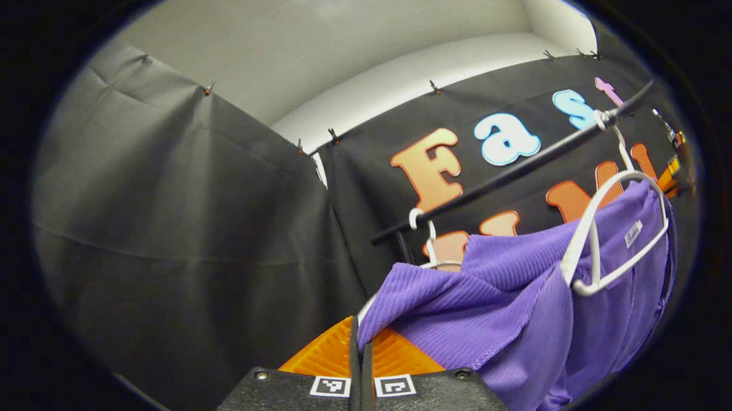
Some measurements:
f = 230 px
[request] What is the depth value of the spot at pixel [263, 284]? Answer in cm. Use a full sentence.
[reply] In this image, the depth of the spot at pixel [263, 284] is roughly 40.1 cm.
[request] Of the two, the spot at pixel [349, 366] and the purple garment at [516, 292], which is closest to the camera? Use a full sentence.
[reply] Comparing the spot at pixel [349, 366] and the purple garment at [516, 292], the smaller distance from the camera belongs to the spot at pixel [349, 366].
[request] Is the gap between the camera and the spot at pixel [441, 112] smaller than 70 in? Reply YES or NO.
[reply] YES
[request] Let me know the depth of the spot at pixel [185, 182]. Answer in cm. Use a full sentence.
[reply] Seen from the camera, the spot at pixel [185, 182] lies at a depth of 34.6 cm.
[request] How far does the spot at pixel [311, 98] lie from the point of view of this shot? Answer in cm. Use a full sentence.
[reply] The distance between the lens and the spot at pixel [311, 98] is 247.2 cm.
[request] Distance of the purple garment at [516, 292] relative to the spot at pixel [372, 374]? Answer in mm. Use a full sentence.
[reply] The actual distance between the spot at pixel [372, 374] and the purple garment at [516, 292] is close to 110 mm.
